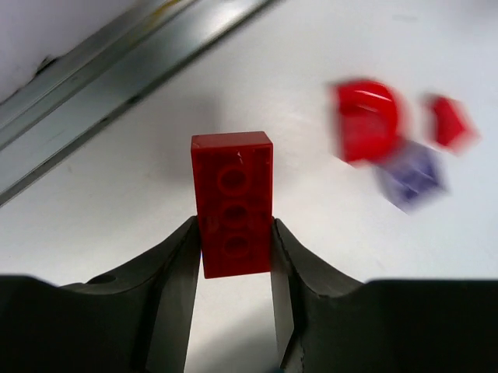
Estimate the red lego @ (232,163)'s real width, not how big it looks in the image. In inches, please.

about 1 in

How far does the red lego @ (232,163) sit from the purple lego @ (408,175)? In inches, please.

about 5 in

Which one's further back, the purple lego @ (408,175) or the red lego @ (232,163)?

the purple lego

